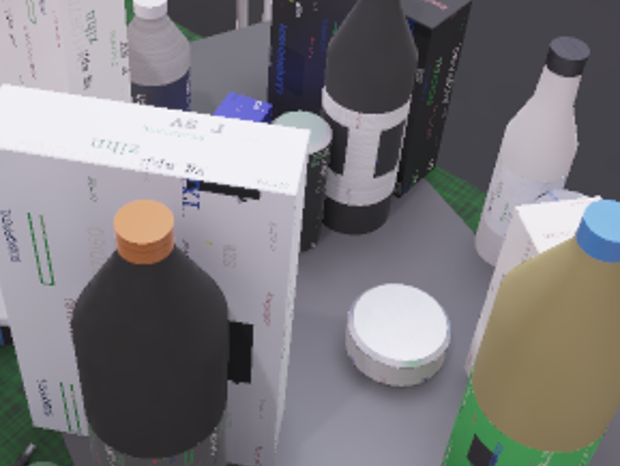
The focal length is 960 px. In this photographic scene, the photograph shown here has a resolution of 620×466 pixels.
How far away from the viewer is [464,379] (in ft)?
2.651

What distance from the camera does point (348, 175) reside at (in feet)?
2.790

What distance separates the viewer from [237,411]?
0.685 meters

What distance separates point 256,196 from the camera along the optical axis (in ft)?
1.718

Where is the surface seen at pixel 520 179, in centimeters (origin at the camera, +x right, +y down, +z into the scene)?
(17.6, -4.6, 81.1)

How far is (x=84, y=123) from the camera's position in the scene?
544mm

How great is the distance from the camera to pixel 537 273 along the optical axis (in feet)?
1.773

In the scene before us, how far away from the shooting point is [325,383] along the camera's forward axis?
0.795 meters

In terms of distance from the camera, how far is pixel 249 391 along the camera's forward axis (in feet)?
2.181

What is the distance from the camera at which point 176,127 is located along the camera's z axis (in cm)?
54.7

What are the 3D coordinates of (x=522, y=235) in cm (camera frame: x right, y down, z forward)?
(14.5, 0.1, 66.6)
